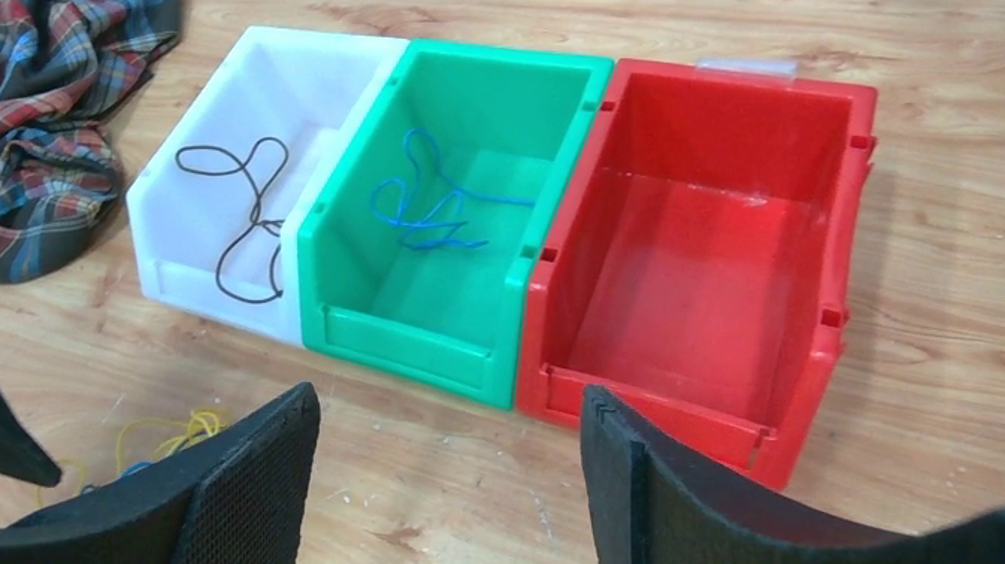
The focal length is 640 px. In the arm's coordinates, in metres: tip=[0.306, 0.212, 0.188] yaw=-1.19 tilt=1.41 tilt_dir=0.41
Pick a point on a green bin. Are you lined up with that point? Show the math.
Green bin: at (418, 343)
Where the gripper would land if it went straight down: (545, 549)
Error right in the picture ≈ -0.052 m
Error up in the picture ≈ 0.089 m
Picture right, in the arm's axes = (cos(yaw), sin(yaw)) = (cos(-1.19), sin(-1.19)) = (0.372, -0.928)
Picture up, in the arm's axes = (-sin(yaw), cos(yaw)) = (0.928, 0.372)
Move = error right × picture right + error up × picture up = -0.052 × (0.372, -0.928) + 0.089 × (0.928, 0.372) = (0.063, 0.081) m
Target = tip + move = (0.306, 0.212) + (0.063, 0.081) = (0.369, 0.293) m
Distance to move = √(0.063² + 0.081²) = 0.103 m
Lined up (within 0.02 m)? 0.103 ≥ 0.02, so no
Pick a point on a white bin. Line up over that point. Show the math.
White bin: at (312, 47)
Where the gripper would land if it went straight down: (545, 549)
Error right in the picture ≈ -0.117 m
Error up in the picture ≈ 0.283 m
Picture right, in the arm's axes = (cos(yaw), sin(yaw)) = (cos(-1.19), sin(-1.19)) = (0.372, -0.928)
Picture up, in the arm's axes = (-sin(yaw), cos(yaw)) = (0.928, 0.372)
Move = error right × picture right + error up × picture up = -0.117 × (0.372, -0.928) + 0.283 × (0.928, 0.372) = (0.219, 0.214) m
Target = tip + move = (0.306, 0.212) + (0.219, 0.214) = (0.525, 0.426) m
Distance to move = √(0.219² + 0.214²) = 0.306 m
Lined up before moving (within 0.02 m)? 0.306 ≥ 0.02, so no
